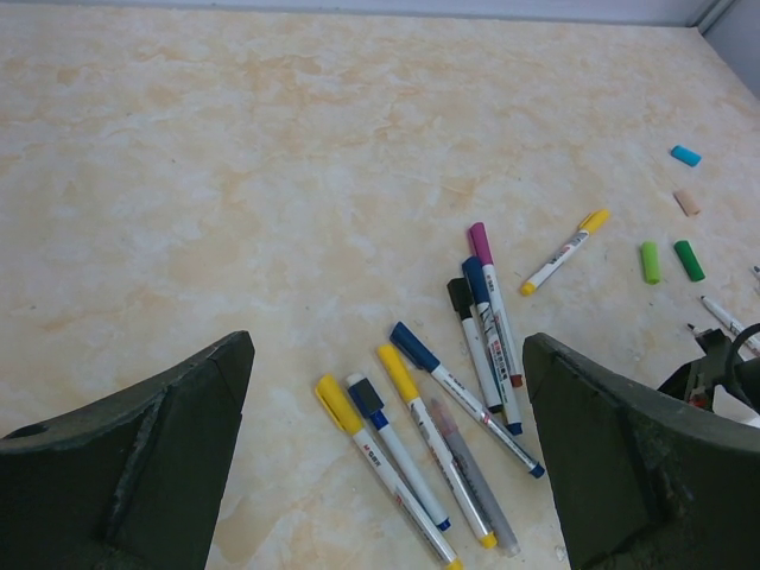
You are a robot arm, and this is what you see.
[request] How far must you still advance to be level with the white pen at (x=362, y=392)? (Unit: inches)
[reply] Approximately 2.3 in
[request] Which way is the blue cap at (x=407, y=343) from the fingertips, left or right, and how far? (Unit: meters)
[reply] Right 0.013 m
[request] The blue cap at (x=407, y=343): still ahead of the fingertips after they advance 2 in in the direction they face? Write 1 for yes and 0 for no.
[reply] 1
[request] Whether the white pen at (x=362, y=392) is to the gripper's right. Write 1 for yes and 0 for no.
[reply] 0
